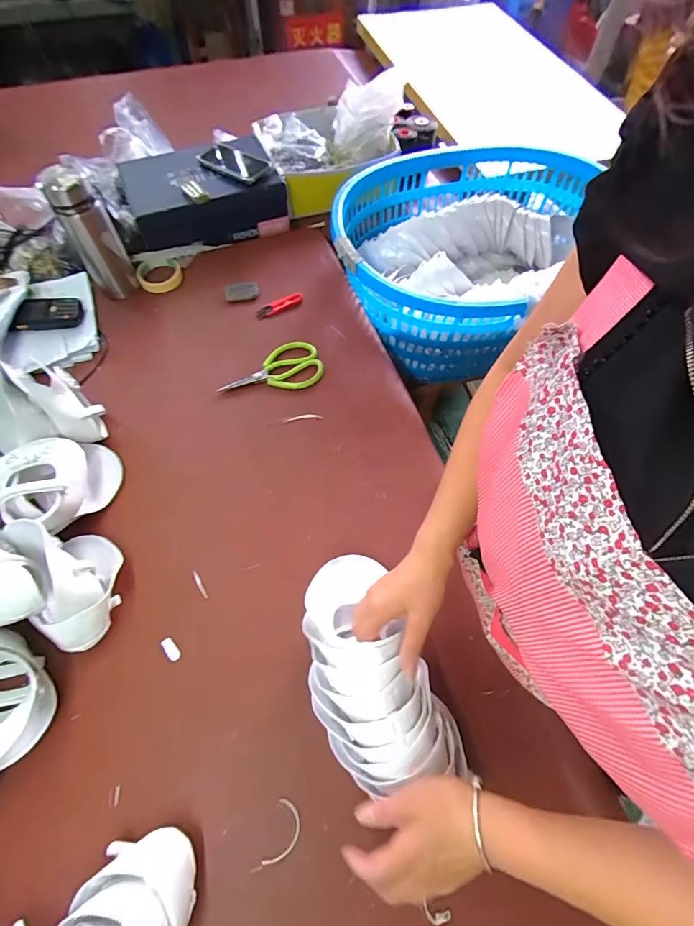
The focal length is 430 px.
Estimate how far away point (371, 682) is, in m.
0.468
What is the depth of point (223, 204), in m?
0.912
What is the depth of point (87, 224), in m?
0.772
